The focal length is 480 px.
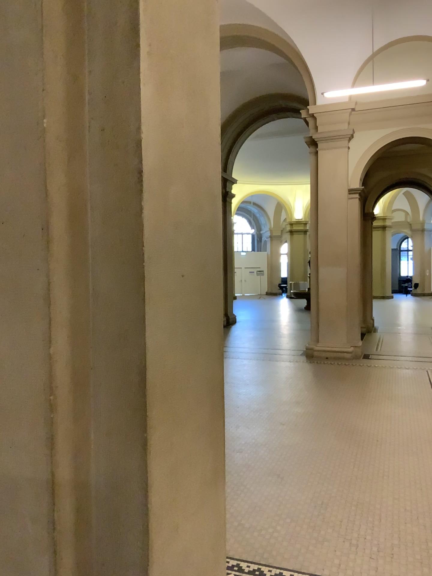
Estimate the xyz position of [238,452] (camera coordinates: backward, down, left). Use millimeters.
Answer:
(-4277, 1525, -209)

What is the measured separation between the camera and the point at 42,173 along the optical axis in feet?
4.08

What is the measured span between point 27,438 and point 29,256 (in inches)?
19.2

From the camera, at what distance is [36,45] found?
4.06 ft

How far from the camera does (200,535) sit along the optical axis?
1.73m

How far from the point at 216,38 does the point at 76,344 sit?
4.13 ft

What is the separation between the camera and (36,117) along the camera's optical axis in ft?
4.09

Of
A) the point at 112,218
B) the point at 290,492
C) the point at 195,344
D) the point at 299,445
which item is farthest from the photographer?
the point at 299,445

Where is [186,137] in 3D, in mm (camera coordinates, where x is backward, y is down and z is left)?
(-1640, -495, 97)

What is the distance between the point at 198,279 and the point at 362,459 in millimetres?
3131

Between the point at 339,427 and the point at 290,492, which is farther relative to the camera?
the point at 339,427

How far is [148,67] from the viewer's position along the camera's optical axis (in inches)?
55.0

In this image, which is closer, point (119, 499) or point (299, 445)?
point (119, 499)

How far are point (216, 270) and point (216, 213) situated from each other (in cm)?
22

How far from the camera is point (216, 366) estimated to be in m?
1.90

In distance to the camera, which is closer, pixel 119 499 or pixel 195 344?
pixel 119 499

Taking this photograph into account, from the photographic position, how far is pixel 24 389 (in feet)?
4.21

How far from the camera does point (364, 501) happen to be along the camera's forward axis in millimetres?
3379

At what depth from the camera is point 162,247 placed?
1.47 meters

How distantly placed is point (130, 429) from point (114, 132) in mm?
863

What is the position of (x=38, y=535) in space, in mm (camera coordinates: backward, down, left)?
(-1281, 680, 474)

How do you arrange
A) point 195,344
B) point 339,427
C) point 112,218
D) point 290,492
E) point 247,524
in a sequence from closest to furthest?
point 112,218 < point 195,344 < point 247,524 < point 290,492 < point 339,427

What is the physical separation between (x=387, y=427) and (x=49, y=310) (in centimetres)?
438
